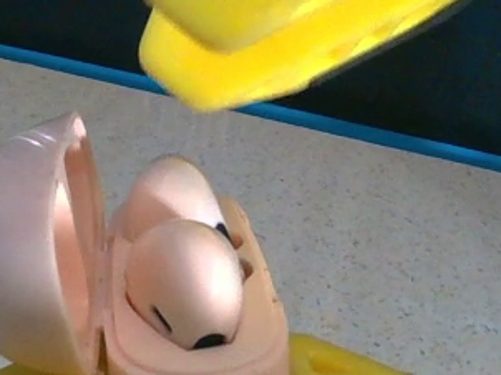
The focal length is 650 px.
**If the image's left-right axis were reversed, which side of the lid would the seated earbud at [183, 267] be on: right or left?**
Left.

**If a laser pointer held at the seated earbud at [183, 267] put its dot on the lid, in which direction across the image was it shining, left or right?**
Left.

